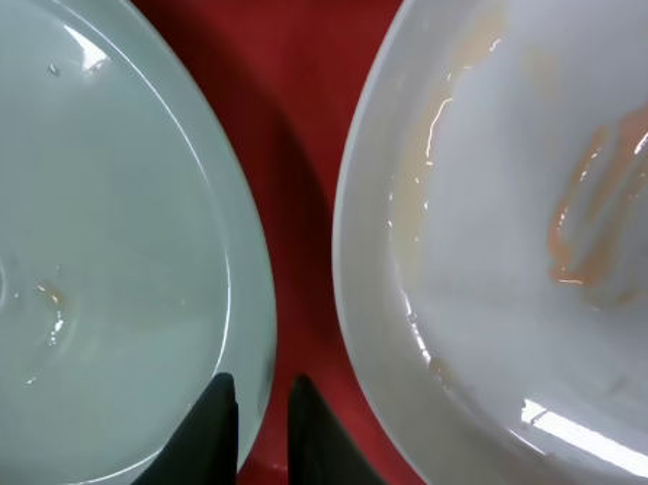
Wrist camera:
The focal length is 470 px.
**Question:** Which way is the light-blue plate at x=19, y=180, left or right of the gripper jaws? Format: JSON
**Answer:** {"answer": "left"}

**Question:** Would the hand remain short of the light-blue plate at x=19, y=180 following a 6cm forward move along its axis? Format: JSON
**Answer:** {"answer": false}

